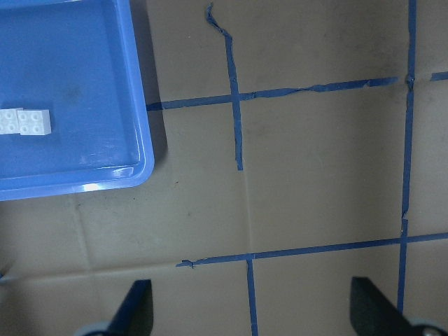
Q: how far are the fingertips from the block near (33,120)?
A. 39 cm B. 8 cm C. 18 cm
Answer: A. 39 cm
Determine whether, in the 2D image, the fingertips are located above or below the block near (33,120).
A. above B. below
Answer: B. below
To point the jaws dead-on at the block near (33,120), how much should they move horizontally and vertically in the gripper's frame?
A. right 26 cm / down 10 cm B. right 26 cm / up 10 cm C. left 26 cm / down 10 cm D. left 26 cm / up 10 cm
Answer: D. left 26 cm / up 10 cm
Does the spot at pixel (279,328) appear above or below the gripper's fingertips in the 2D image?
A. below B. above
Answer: A. below
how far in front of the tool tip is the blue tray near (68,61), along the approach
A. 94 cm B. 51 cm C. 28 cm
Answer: C. 28 cm
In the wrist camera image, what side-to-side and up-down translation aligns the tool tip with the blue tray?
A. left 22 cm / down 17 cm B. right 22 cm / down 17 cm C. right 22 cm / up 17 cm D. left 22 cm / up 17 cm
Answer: D. left 22 cm / up 17 cm
